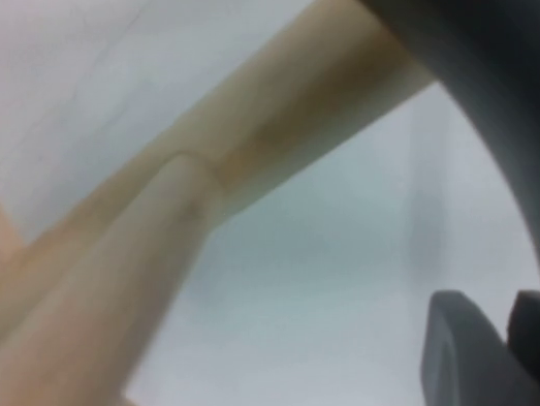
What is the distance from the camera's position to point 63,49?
19.1cm

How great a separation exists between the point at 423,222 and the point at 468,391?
0.12m

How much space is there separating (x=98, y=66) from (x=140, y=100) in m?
0.02

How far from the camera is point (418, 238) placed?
193mm

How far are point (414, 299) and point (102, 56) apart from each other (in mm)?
123

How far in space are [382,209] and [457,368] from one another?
10.9 centimetres

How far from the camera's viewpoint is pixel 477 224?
7.38 inches

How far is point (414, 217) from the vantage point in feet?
0.62

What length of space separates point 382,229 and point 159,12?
0.303 feet

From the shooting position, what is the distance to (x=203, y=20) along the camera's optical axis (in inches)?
7.02

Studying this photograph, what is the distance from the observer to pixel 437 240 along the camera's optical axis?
192 millimetres

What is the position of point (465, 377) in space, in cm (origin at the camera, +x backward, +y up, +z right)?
(-8.0, -2.2, 2.5)

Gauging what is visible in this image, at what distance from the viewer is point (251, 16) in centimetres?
17.5

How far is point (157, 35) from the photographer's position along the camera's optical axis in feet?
0.60

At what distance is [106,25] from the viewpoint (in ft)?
0.61

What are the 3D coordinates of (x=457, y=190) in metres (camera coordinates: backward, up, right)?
(-0.184, 0.004, 0.055)

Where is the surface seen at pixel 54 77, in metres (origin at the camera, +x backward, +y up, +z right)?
(-0.196, 0.039, -0.068)

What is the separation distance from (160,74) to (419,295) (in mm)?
106
